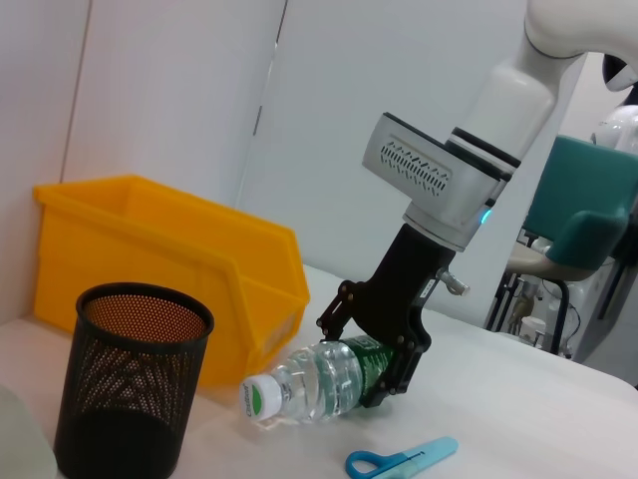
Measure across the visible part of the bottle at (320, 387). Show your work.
Physical span ~ 5.7 cm
Edges: (305, 348), (331, 417)
Span in pixels = sqrt((331 - 305)**2 + (417 - 348)**2) = 74 px
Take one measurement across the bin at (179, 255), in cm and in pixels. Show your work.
Physical span ~ 24.2 cm
Edges: (38, 235), (299, 326)
Span in pixels = sqrt((299 - 38)**2 + (326 - 235)**2) = 276 px
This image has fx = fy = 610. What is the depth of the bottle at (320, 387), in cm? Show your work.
Distance = focal length * physical span / span in pixels = 610 * 5.7 / 74 = 47.0 cm
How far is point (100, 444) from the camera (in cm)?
35.8
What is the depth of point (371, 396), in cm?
50.4
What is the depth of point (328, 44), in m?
0.83
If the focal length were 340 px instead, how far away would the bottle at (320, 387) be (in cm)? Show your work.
Distance = focal length * physical span / span in pixels = 340 * 5.7 / 74 = 26.2 cm
